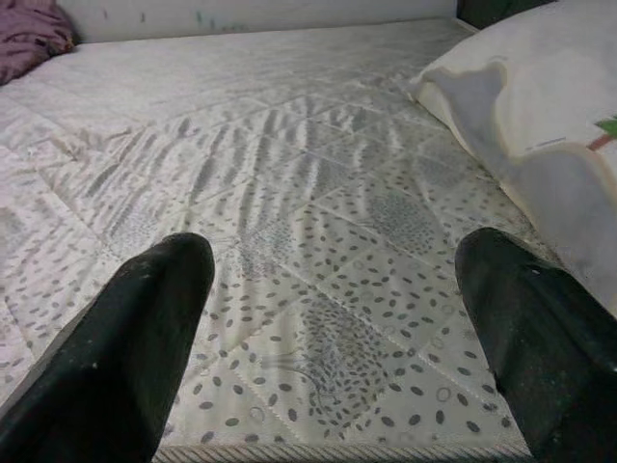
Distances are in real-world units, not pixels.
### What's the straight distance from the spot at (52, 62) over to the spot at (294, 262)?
113.8 cm

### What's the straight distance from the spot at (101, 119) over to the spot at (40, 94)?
28.6 cm

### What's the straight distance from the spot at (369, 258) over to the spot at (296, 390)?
14.7 cm

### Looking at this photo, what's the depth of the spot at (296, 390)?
26.6 cm

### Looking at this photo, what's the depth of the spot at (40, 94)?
87.1 cm

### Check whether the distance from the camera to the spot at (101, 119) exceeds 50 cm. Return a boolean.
true

